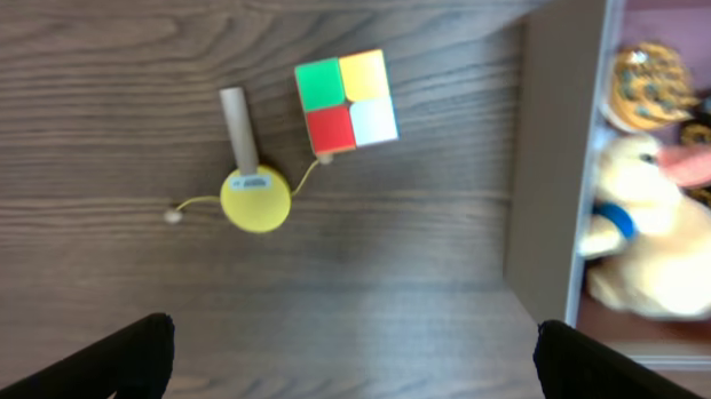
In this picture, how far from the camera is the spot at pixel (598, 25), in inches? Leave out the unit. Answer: 6.3
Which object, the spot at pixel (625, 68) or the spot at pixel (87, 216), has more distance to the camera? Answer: spot at pixel (87, 216)
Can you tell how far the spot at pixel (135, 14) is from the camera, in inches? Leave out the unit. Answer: 9.7
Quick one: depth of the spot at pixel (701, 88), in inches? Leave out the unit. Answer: 9.5
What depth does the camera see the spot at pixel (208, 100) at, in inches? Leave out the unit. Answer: 10.1
